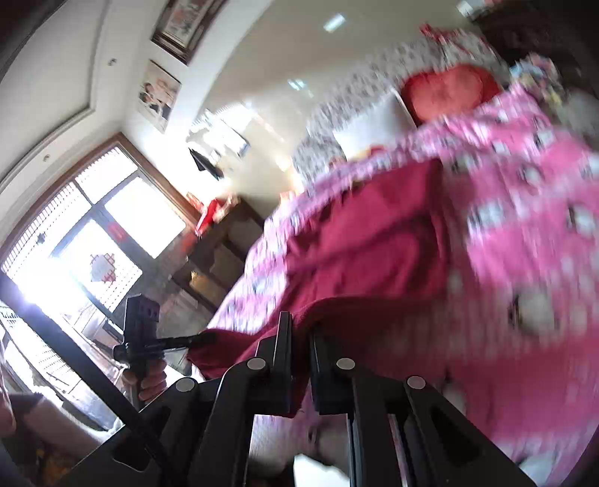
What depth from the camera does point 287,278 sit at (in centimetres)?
50.4

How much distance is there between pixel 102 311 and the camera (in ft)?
5.781

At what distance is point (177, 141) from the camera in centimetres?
202.7

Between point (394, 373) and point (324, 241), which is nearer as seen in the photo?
point (394, 373)

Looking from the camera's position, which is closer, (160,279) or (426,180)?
(426,180)

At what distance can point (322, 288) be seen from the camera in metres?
0.379

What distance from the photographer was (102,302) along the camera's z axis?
179.3cm

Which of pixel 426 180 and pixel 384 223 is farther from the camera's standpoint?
pixel 384 223

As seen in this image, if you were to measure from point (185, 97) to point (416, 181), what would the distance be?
221.5 cm

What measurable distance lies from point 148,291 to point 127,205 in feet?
3.614

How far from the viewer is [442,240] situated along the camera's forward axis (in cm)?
24.5

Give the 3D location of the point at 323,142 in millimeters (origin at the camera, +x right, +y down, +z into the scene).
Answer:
(153, -633, 1146)

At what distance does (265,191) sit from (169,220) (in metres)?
1.439

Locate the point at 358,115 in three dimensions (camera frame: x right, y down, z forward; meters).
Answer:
(0.297, -0.673, 0.911)

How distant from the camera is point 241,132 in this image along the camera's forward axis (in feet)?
5.452

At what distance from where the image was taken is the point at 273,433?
0.766 ft

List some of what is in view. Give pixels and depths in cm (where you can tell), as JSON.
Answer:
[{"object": "garment", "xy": [366, 243], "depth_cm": 35.7}, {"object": "bright window", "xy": [86, 243]}]

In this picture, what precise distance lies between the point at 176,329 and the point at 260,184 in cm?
191.4
